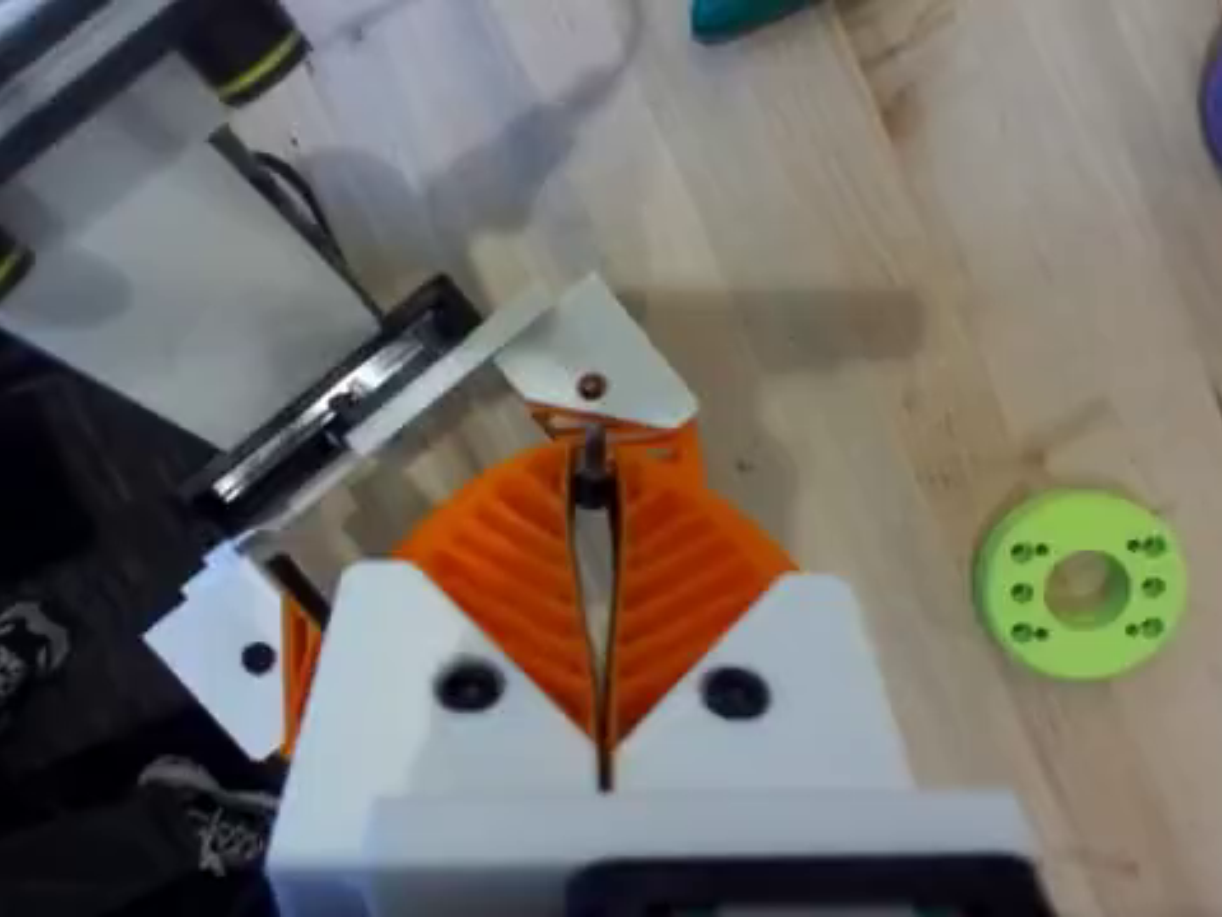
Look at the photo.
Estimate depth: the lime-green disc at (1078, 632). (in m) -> about 0.424 metres
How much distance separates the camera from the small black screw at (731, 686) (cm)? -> about 14.1 centimetres
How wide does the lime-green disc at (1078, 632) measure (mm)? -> about 92 millimetres
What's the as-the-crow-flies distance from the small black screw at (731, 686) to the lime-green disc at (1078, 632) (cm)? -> about 35.4 centimetres
